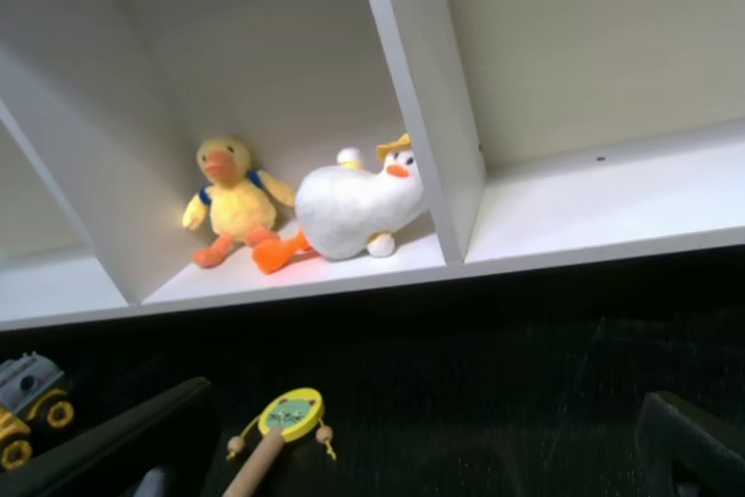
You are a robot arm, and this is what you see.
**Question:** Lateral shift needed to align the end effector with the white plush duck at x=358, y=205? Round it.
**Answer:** left 7 cm

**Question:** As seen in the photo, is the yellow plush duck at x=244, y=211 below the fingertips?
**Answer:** no

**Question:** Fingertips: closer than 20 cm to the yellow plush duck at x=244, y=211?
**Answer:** no

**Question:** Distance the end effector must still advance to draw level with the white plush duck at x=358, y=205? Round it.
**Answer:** 20 cm

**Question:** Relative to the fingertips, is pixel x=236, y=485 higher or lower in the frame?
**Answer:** lower

